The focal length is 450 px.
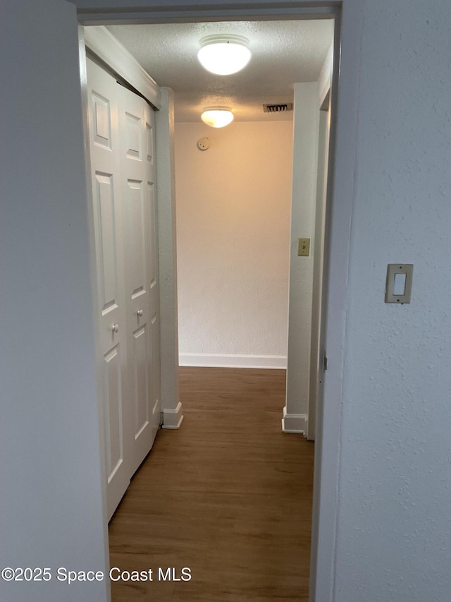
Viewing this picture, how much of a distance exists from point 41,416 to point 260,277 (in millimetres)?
2870

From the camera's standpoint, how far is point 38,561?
1.43 meters

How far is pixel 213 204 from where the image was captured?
3.96 metres

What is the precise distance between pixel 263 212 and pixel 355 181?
2.75 meters

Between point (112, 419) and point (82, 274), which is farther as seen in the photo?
point (112, 419)

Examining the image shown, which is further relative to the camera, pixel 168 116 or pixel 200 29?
pixel 168 116

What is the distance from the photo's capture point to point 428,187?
1.21 metres

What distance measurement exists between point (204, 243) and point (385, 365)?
115 inches

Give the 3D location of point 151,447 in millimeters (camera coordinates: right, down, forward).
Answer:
(-453, 888, 2709)

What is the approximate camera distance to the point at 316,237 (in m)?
2.69

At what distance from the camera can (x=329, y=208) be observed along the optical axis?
1.25m

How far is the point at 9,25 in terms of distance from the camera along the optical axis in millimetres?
1179

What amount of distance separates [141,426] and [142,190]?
4.29 ft

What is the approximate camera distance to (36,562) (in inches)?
56.3

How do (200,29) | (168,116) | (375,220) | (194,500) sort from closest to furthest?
1. (375,220)
2. (200,29)
3. (194,500)
4. (168,116)

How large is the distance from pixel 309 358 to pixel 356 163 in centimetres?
180

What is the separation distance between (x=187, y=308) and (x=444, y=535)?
307 cm

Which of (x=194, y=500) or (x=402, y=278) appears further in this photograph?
(x=194, y=500)

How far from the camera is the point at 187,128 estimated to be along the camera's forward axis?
385cm

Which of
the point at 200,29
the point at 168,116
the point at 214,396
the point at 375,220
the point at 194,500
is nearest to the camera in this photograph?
the point at 375,220

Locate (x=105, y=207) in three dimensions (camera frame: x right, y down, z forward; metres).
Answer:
(-0.51, -0.40, 1.88)

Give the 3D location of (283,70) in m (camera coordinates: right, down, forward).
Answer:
(0.30, -1.18, 2.29)

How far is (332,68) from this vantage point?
4.06 ft
